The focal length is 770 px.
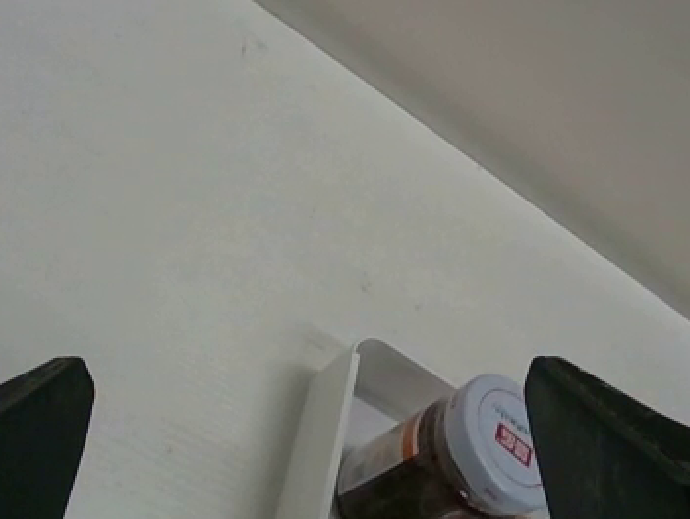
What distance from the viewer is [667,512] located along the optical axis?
0.09 m

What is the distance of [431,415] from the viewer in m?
0.34

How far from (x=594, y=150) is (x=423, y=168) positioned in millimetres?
176

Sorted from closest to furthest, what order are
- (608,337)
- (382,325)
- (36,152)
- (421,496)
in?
(421,496) < (36,152) < (382,325) < (608,337)

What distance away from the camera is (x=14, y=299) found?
1.087 ft

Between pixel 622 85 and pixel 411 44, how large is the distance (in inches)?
6.87

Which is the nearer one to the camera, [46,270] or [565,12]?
[46,270]

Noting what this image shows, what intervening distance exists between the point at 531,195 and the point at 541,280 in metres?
0.13

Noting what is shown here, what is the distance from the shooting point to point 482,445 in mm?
314

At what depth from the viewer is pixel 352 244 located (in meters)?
0.49

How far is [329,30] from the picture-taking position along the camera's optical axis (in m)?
0.63

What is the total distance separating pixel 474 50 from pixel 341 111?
0.445ft

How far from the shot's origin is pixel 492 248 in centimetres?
59.8

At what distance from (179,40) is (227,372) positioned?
0.24 metres

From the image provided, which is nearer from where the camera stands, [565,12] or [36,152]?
[36,152]

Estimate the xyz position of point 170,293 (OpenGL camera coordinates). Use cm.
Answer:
(-8.8, -1.8, -38.5)

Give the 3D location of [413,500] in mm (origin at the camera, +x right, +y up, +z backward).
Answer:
(30, -106, -335)

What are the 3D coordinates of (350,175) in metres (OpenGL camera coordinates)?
(0.004, 0.058, -0.538)

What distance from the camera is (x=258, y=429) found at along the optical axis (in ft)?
1.22

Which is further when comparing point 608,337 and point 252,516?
point 608,337

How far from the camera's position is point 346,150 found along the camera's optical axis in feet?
1.81

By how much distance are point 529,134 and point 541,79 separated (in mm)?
53

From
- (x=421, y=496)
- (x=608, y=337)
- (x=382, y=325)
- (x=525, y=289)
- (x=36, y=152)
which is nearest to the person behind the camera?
(x=421, y=496)
